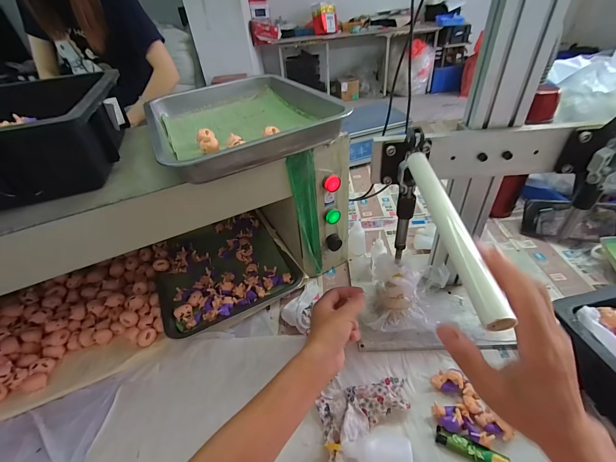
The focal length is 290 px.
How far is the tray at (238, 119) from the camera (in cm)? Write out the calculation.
Opposite edges: (153, 153), (352, 109)
True span ≈ 34.7 cm
Span in the image = √((352 - 153)² + (153 - 109)²) = 204 px
Depth = focal length · true span / span in the image = 290 · 34.7 / 204 = 49.3 cm
